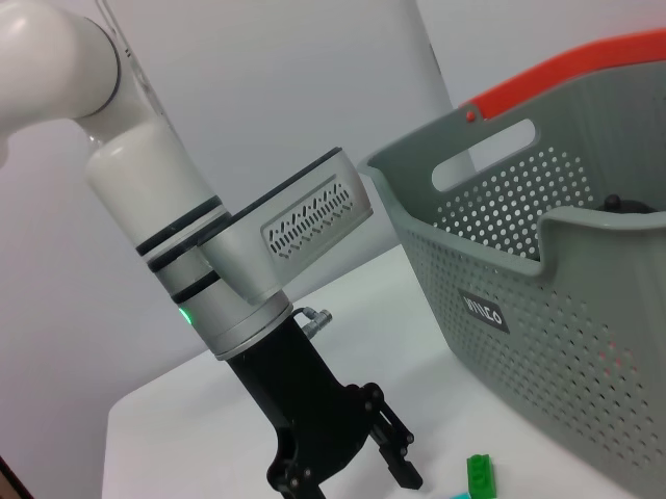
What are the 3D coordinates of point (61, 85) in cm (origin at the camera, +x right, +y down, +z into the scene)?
(-15.2, -9.1, 34.8)

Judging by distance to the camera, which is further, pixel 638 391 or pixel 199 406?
pixel 199 406

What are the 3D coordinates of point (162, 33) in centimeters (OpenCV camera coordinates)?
(-20.0, -24.7, 71.9)

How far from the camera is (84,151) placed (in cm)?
73.5

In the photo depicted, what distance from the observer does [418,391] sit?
547mm

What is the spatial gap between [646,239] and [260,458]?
1.354ft

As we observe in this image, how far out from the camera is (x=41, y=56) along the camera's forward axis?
0.339 metres

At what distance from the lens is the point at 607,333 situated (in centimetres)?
30.2

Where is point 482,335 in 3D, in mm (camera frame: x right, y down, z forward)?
(101, 59, 447)

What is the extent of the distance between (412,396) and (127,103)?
12.97 inches

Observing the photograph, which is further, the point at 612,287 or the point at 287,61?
the point at 287,61

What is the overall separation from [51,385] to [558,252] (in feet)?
2.353

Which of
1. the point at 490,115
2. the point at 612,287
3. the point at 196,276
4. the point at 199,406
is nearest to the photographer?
the point at 612,287

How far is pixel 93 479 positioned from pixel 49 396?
138mm

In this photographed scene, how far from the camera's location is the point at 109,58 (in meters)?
0.370

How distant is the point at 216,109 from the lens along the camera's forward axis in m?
0.758

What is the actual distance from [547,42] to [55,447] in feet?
2.541

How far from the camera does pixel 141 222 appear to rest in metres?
0.372

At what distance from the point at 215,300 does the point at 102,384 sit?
1.730ft

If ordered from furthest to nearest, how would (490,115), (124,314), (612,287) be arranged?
(124,314) → (490,115) → (612,287)

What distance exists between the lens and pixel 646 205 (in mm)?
575

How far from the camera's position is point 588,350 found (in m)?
0.326

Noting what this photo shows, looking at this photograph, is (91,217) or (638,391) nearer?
(638,391)
